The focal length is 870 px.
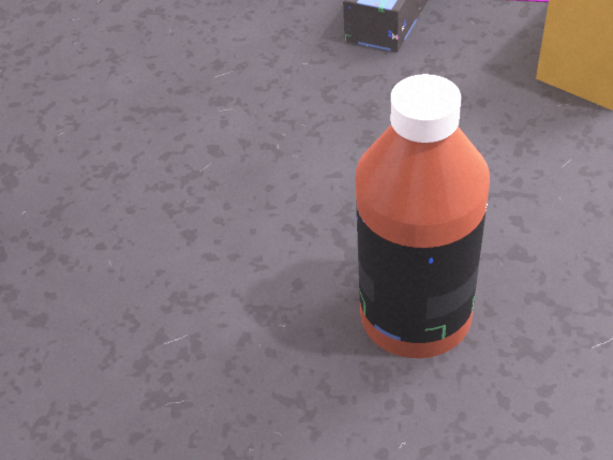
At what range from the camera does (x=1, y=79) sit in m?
0.666

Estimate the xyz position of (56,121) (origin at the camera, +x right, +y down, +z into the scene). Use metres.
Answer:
(-0.181, -0.078, 0.629)

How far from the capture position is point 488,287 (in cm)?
50.6

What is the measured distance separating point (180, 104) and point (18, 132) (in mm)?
117

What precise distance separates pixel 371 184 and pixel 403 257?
0.129 ft

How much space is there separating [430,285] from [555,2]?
0.248 m

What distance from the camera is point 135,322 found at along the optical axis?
1.662 ft

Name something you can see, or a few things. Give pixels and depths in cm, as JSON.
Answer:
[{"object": "bottle", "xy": [420, 223], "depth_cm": 39.5}]

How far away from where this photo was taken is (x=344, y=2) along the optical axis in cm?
63.9

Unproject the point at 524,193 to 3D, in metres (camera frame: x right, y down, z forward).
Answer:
(0.138, -0.023, 0.552)

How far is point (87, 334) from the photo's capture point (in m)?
0.503

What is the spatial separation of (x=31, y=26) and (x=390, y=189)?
435mm

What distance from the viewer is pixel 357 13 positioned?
25.25 inches

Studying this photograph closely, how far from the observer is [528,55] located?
0.642 meters

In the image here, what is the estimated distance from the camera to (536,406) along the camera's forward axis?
0.453 metres
